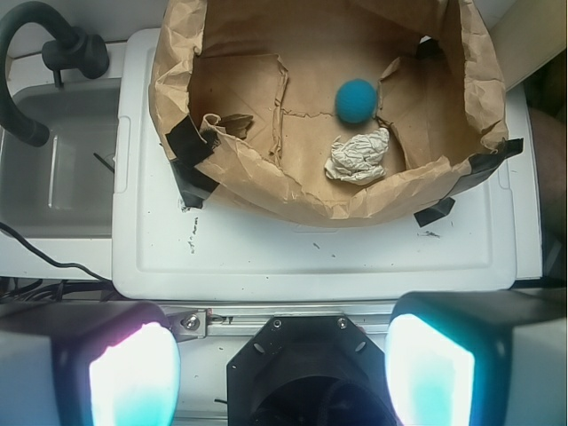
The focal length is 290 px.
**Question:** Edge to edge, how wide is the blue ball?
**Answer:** ~40 mm

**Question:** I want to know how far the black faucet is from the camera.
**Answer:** ~294 mm

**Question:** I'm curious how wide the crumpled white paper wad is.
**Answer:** ~49 mm

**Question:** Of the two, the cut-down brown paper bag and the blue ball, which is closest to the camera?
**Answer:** The cut-down brown paper bag

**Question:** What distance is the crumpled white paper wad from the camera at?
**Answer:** ~264 mm

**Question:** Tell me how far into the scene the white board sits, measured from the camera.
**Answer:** ~284 mm

